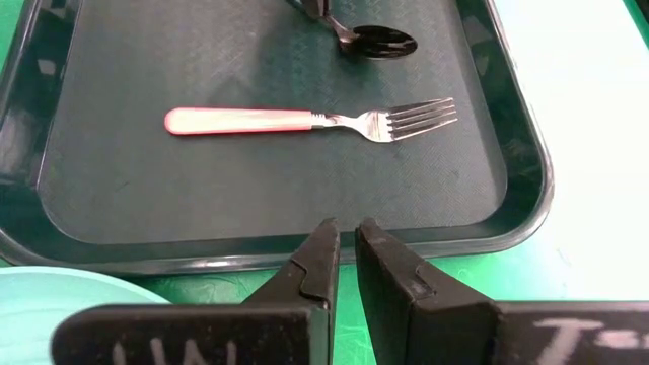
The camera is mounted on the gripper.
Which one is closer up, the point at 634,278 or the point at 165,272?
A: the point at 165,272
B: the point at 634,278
A
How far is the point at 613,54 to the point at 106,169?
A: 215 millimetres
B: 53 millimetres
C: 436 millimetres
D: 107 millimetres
C
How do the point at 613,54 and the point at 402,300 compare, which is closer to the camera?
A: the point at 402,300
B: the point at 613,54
A
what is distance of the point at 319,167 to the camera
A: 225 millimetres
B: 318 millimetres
A
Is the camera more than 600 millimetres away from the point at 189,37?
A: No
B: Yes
A
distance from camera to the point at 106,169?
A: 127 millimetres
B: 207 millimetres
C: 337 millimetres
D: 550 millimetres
B
